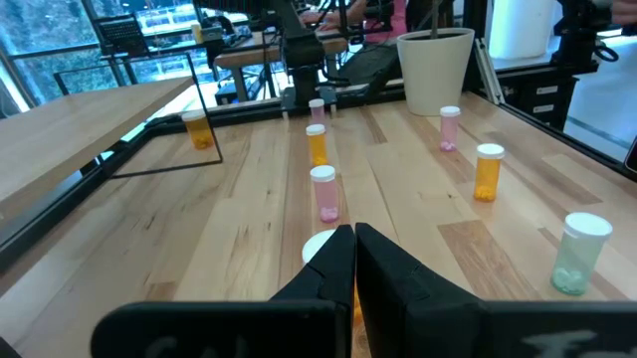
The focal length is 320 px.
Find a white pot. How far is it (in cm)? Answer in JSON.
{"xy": [434, 59], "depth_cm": 55.9}
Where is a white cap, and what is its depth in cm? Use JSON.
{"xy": [323, 173], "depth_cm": 34.2}
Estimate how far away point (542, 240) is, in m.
0.301
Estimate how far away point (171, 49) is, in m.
3.558
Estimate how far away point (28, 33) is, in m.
3.552
